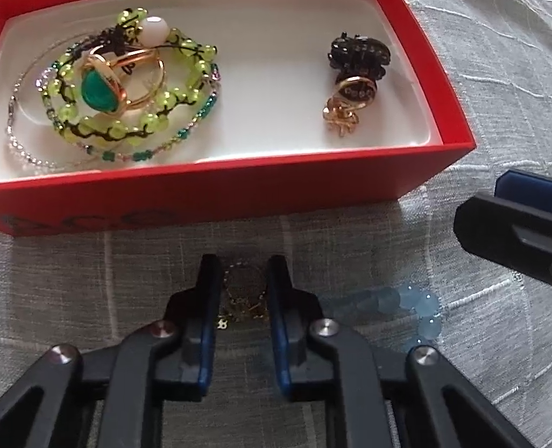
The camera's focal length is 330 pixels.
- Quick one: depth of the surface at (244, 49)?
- 10.9 cm
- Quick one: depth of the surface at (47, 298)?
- 10.8 cm
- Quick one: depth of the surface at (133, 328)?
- 11.4 cm
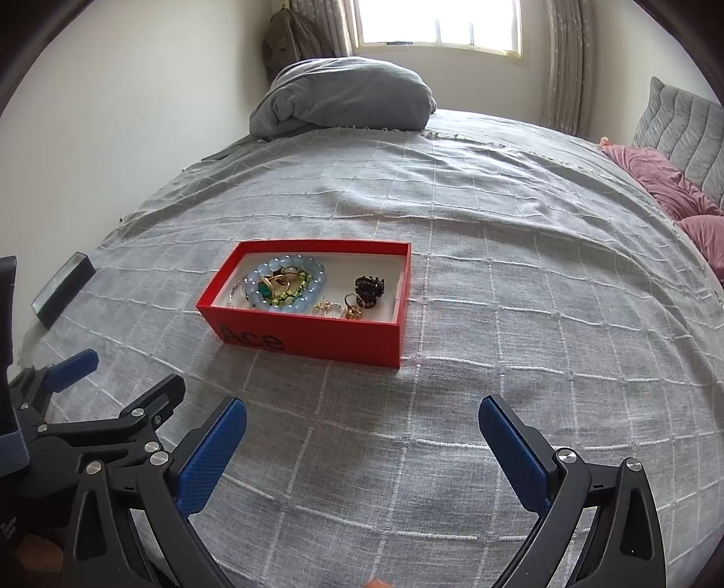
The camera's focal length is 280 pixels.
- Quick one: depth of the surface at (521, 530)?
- 12.8 cm
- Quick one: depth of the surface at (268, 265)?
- 23.9 cm
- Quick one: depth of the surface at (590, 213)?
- 37.3 cm
